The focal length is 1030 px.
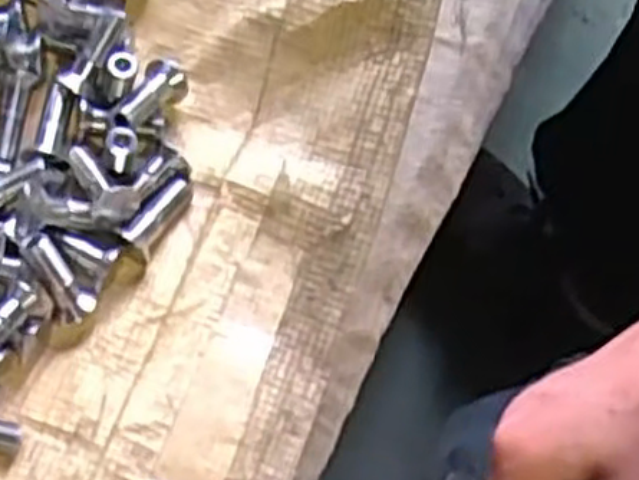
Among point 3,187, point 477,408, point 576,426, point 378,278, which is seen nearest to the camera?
point 576,426

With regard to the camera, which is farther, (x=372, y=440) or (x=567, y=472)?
(x=372, y=440)

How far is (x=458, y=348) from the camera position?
686mm

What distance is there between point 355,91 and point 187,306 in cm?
10.4

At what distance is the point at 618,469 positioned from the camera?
335mm

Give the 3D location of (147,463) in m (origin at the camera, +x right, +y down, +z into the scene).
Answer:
(-0.061, 0.079, 0.363)

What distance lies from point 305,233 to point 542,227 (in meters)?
0.320

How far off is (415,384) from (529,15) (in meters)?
0.290

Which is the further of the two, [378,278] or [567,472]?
[378,278]

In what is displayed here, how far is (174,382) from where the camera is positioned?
0.375 meters

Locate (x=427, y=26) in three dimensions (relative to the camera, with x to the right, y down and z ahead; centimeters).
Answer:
(4.0, -8.0, 39.0)

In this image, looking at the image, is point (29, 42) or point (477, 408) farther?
point (477, 408)

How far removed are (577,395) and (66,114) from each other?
0.691 ft

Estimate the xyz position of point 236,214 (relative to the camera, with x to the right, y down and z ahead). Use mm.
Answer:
(-32, -10, 397)

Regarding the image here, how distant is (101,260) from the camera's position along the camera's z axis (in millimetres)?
379

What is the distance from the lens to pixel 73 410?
366 mm

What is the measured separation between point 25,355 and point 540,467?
0.600 feet

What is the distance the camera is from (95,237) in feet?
1.264

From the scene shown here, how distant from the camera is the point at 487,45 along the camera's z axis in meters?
0.467

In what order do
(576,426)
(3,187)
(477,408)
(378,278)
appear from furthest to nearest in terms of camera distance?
1. (477,408)
2. (378,278)
3. (3,187)
4. (576,426)

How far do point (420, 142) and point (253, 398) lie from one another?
13.5cm

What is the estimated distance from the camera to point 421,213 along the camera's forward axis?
17.60 inches

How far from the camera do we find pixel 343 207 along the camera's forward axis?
1.272ft
